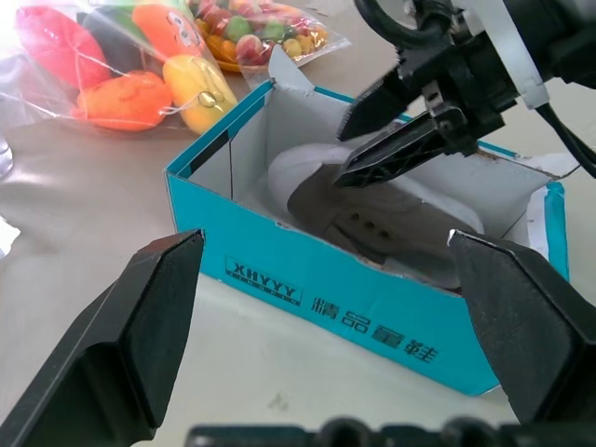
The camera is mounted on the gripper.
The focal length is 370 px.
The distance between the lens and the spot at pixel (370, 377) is 21.7 centimeters.
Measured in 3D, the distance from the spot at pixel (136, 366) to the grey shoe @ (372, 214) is 19.4 centimeters.
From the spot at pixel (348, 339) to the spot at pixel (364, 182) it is 9.9 centimeters.
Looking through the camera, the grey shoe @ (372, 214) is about 23.8 centimeters away.
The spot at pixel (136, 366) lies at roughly 6.2 centimeters from the camera.
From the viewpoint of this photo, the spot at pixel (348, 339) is 22.9 centimeters away.
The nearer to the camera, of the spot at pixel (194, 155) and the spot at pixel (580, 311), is the spot at pixel (580, 311).
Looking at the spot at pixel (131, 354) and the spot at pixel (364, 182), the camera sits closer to the spot at pixel (131, 354).
